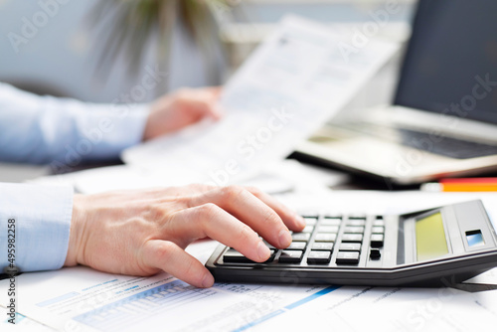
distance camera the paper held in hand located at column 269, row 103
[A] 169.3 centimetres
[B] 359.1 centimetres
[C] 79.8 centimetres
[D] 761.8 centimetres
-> C
